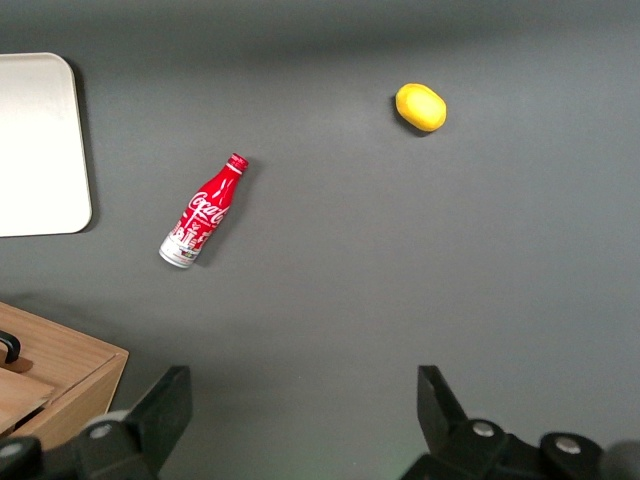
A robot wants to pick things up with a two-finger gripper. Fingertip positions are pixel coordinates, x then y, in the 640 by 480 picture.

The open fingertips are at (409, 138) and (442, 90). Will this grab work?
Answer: Yes

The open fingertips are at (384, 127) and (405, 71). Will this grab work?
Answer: No

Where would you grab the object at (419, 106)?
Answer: [[404, 129], [433, 88]]

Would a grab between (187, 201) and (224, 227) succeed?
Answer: Yes

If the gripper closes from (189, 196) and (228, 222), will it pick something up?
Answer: Yes

